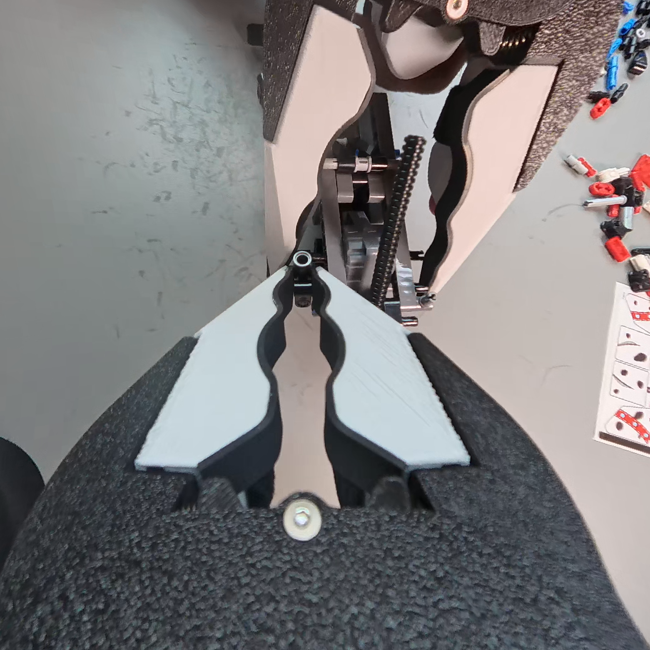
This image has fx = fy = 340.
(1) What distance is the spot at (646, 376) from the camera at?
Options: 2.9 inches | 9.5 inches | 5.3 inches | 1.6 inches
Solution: 9.5 inches
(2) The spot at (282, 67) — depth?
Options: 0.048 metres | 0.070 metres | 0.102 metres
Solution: 0.102 metres
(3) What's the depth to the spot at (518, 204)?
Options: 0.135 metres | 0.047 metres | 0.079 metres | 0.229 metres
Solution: 0.229 metres
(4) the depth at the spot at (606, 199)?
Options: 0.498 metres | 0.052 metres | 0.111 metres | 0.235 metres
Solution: 0.235 metres
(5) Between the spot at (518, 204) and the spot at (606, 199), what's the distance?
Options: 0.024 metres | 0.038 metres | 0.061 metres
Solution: 0.061 metres
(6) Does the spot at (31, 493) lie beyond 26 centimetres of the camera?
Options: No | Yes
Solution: No
